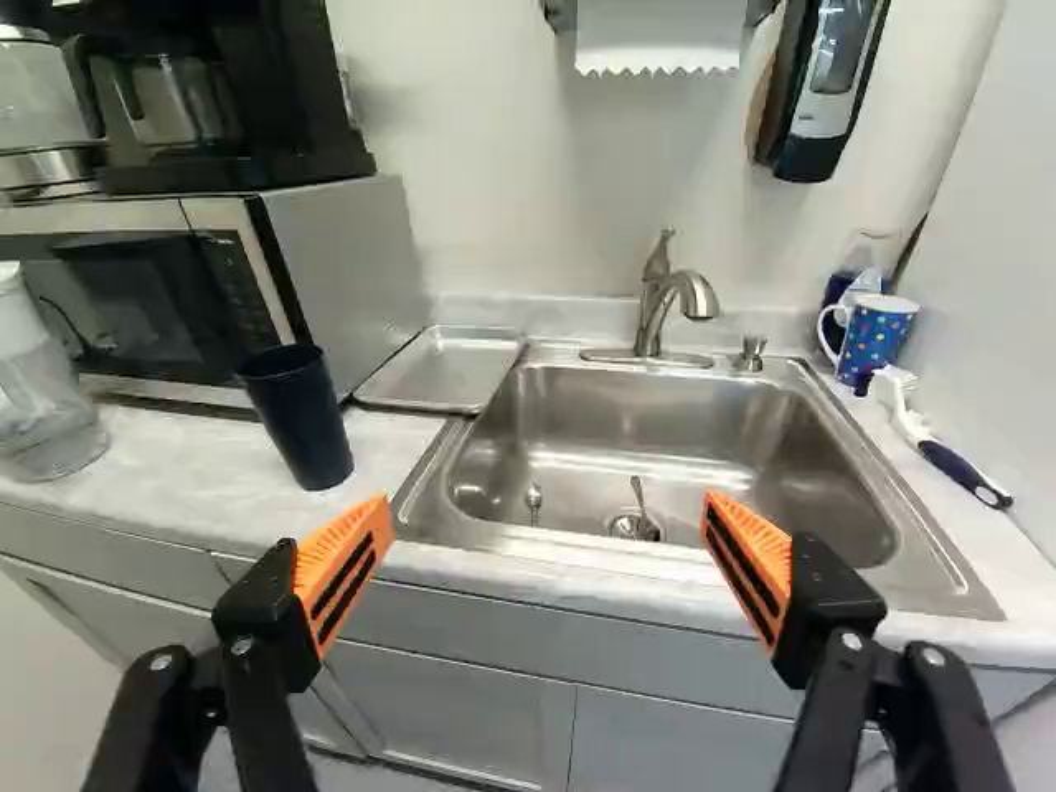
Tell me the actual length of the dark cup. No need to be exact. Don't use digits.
seven inches
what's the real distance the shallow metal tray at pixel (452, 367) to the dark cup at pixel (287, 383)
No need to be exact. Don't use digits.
fifteen inches
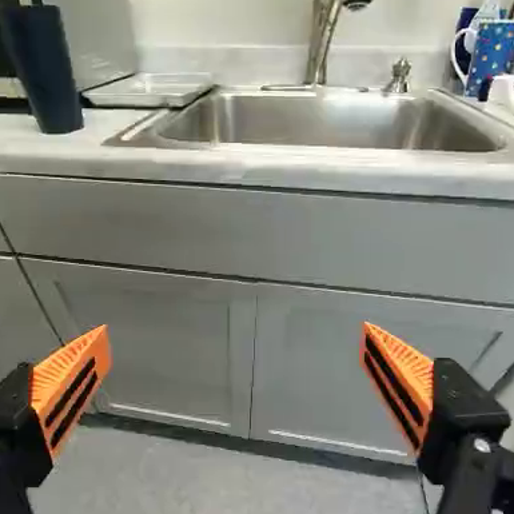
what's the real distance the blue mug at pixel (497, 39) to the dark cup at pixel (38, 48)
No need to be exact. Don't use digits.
thirty-three inches
